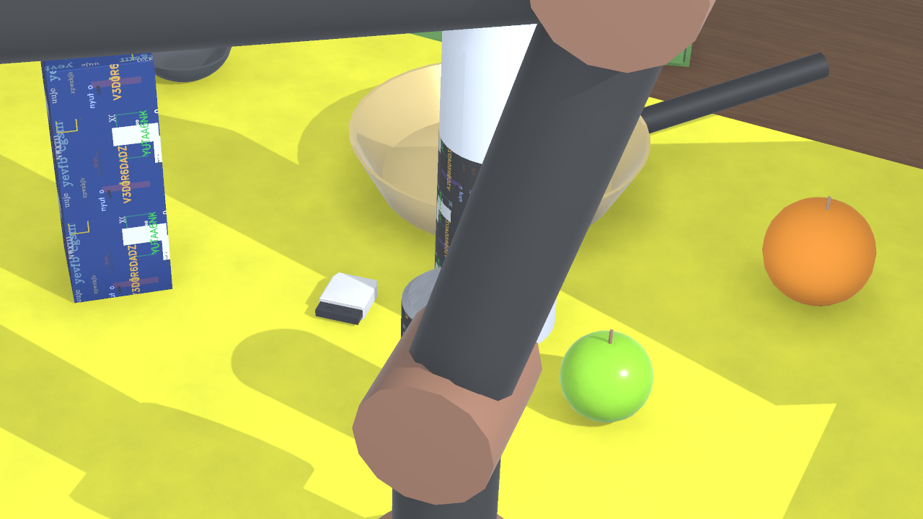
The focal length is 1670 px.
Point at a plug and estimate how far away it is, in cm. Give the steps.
Location: (347, 298)
Endpoints: (322, 293), (372, 303)
Span in pixels = sqrt((372 - 322)**2 + (303 - 293)**2) = 51 px
Physical span ~ 3.7 cm
Depth = focal length * physical span / span in pixels = 1670 * 3.7 / 51 = 121.2 cm
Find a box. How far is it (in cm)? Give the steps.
Location: (109, 174)
Endpoints: (55, 182), (162, 169)
Span in pixels = sqrt((162 - 55)**2 + (182 - 169)**2) = 108 px
Physical span ~ 7.2 cm
Depth = focal length * physical span / span in pixels = 1670 * 7.2 / 108 = 111.3 cm
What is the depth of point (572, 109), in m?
0.733
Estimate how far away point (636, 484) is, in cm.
106.8
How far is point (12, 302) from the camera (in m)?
1.199
